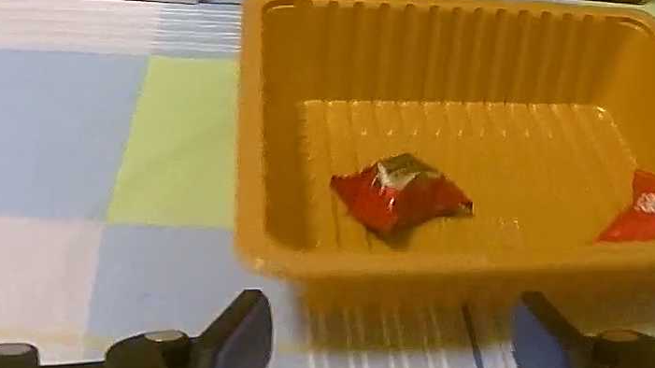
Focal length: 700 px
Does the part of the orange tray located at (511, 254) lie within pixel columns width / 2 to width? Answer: yes
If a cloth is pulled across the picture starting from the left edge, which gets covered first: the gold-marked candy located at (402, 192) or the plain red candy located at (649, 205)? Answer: the gold-marked candy
